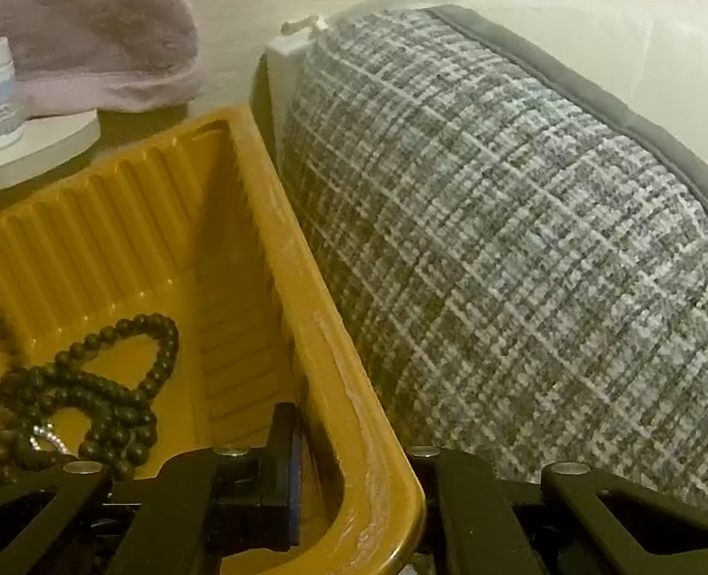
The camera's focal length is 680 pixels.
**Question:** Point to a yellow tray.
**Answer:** (161, 211)

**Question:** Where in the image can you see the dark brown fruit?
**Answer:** not found

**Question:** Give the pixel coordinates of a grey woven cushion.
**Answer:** (641, 284)

